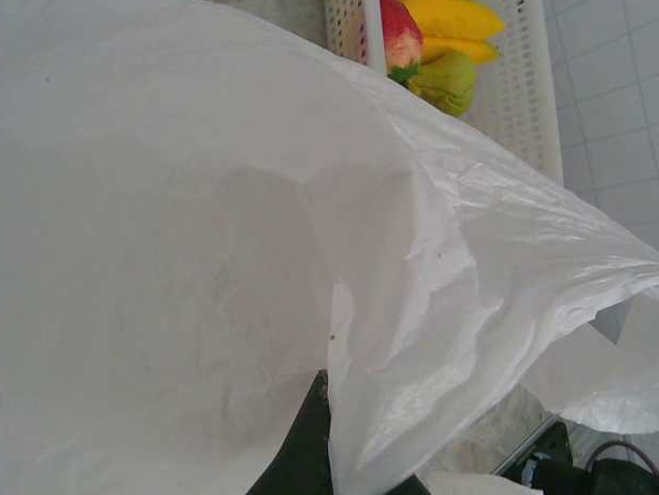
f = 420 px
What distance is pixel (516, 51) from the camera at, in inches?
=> Pixel (516, 51) sits about 18.5 in away.
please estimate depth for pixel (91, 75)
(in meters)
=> It's about 0.278 m away.
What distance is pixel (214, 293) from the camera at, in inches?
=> The depth is 11.6 in.
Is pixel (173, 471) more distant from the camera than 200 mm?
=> yes
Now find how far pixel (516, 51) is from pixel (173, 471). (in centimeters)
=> They're about 51.9 cm apart.
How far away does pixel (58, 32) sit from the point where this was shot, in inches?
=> The camera is 10.7 in from pixel (58, 32).
